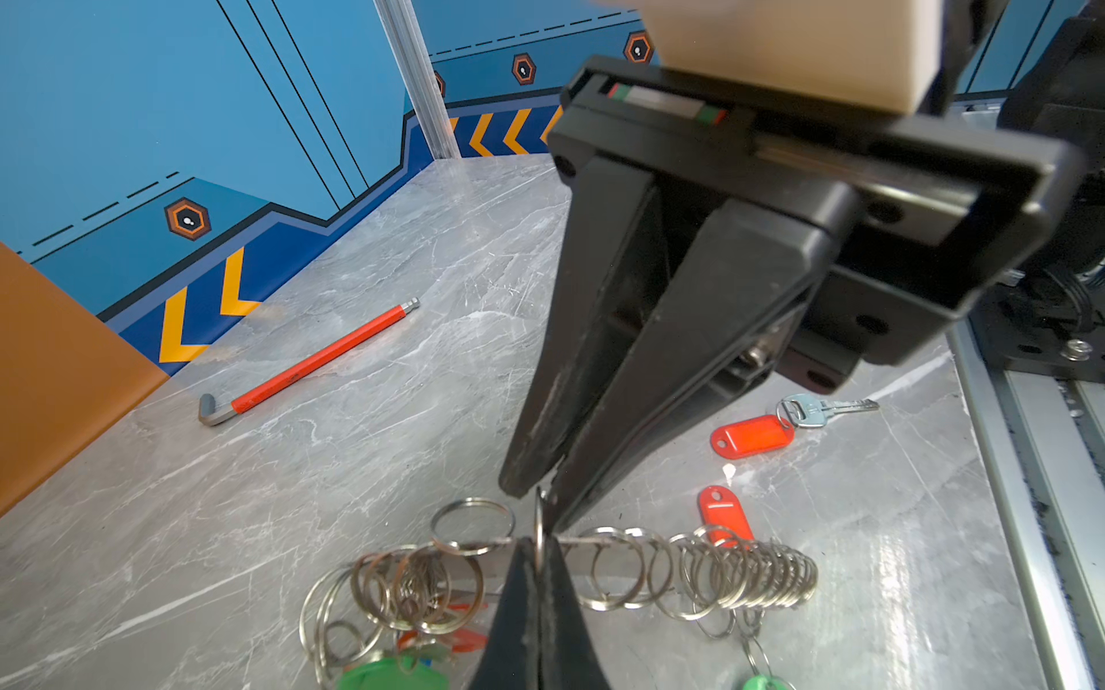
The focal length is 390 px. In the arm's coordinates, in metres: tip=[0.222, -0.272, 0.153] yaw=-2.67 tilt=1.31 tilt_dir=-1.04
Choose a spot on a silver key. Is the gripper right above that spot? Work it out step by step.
Silver key: pixel (807, 410)
Going straight down, the gripper lands at: (599, 678)
Error right in the picture ~ 0.152 m
Error up in the picture ~ 0.119 m
Picture right, in the arm's axes = (cos(yaw), sin(yaw)) = (cos(-2.67), sin(-2.67)) = (-0.891, -0.454)
Picture up, in the arm's axes = (-sin(yaw), cos(yaw)) = (0.454, -0.891)
Move = error right * picture right + error up * picture up = 0.152 * (-0.891, -0.454) + 0.119 * (0.454, -0.891) = (-0.081, -0.175) m
Goal = tip + move = (0.222, -0.272) + (-0.081, -0.175) = (0.141, -0.447) m
Length of the move = sqrt((-0.081)**2 + (-0.175)**2) = 0.193 m
Lined up (within 0.02 m)? 0.193 >= 0.02, so no
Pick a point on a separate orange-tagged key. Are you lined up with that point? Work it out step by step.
Separate orange-tagged key: pixel (761, 434)
Going straight down, the gripper lands at: (599, 678)
Error right in the picture ~ 0.118 m
Error up in the picture ~ 0.106 m
Picture right, in the arm's axes = (cos(yaw), sin(yaw)) = (cos(-2.67), sin(-2.67)) = (-0.891, -0.454)
Picture up, in the arm's axes = (-sin(yaw), cos(yaw)) = (0.454, -0.891)
Move = error right * picture right + error up * picture up = 0.118 * (-0.891, -0.454) + 0.106 * (0.454, -0.891) = (-0.057, -0.148) m
Goal = tip + move = (0.222, -0.272) + (-0.057, -0.148) = (0.165, -0.420) m
Length of the move = sqrt((-0.057)**2 + (-0.148)**2) = 0.159 m
Lined up (within 0.02 m)? 0.159 >= 0.02, so no
